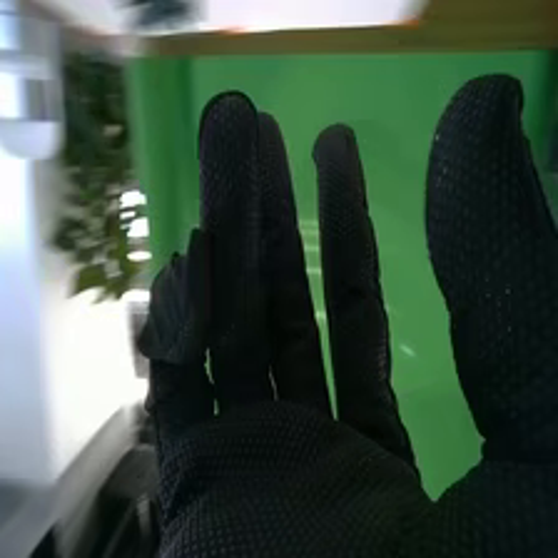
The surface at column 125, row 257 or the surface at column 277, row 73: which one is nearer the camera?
the surface at column 277, row 73
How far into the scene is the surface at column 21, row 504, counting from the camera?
about 2.70 meters
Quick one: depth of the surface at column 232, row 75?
about 1.15 meters
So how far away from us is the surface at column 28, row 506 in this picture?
about 2.67 meters
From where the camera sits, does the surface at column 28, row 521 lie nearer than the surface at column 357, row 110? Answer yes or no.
no
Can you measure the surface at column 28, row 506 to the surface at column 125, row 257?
about 1.61 meters
